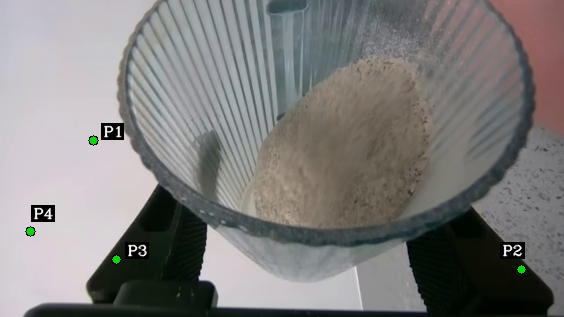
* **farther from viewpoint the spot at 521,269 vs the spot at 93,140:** the spot at 93,140
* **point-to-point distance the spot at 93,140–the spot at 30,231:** 18.4 cm
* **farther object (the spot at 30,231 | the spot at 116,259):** the spot at 30,231
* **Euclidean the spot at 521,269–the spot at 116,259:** 10.0 cm
